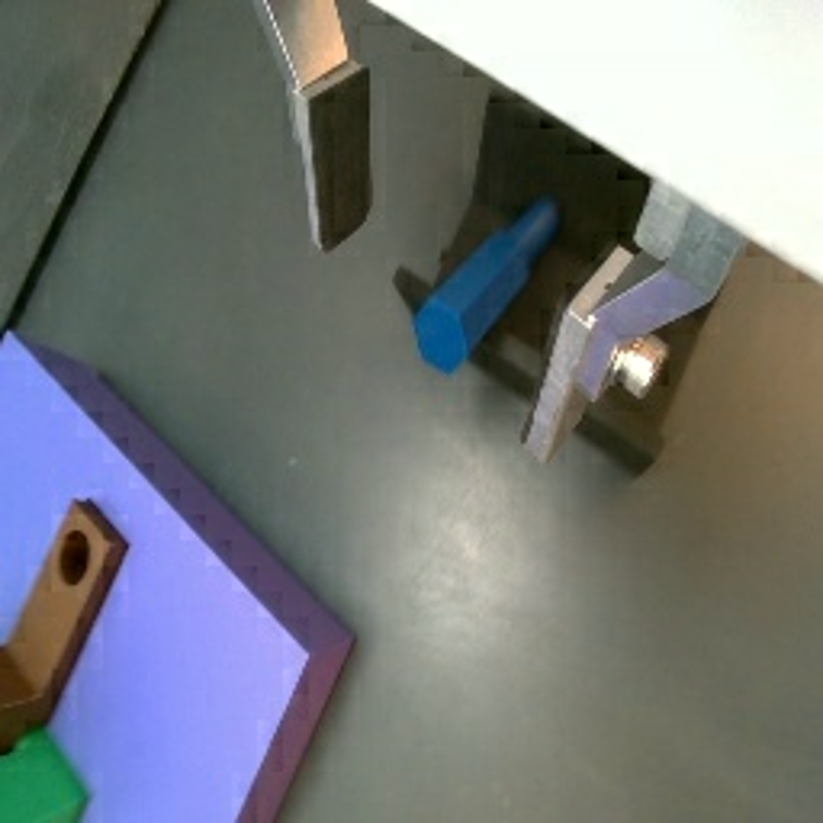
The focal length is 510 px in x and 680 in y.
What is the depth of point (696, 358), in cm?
22.7
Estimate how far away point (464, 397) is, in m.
0.256
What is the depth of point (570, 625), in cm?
22.6
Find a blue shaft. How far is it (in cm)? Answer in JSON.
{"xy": [454, 319], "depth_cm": 17.3}
